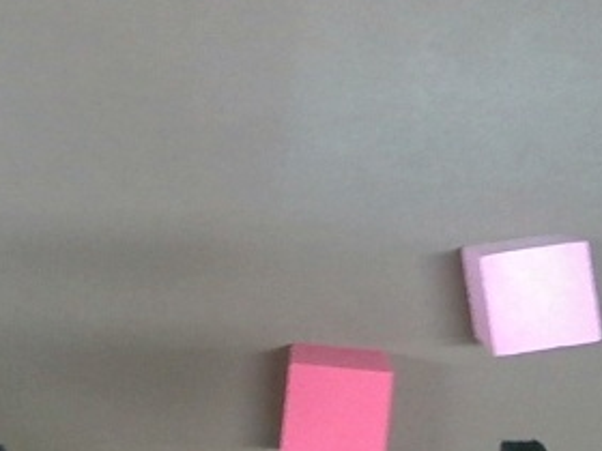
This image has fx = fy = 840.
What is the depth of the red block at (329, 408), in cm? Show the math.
Real span ≈ 6.2 cm
Opposite edges: (283, 404), (390, 414)
Apparent span = √((390 - 283)² + (414 - 404)²) = 107 px
Distance = focal length × real span / apparent span = 840 × 6.2 / 107 = 48.7 cm
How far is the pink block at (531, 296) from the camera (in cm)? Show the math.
Real span ≈ 6.3 cm
Opposite edges: (524, 242), (539, 351)
Apparent span = √((539 - 524)² + (351 - 242)²) = 110 px
Distance = focal length × real span / apparent span = 840 × 6.3 / 110 = 48.1 cm
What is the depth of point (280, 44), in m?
0.541
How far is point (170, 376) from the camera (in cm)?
54.0
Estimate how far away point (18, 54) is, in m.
0.542
